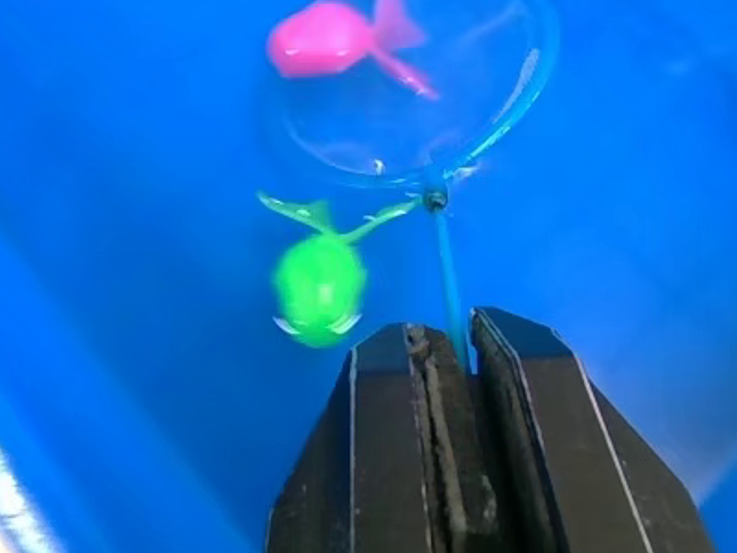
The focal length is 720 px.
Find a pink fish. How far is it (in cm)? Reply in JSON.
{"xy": [327, 37], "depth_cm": 16.5}
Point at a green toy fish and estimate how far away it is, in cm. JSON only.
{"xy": [317, 277], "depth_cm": 14.0}
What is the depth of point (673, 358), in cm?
15.4
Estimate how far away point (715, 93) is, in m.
0.172
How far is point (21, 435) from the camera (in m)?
0.097
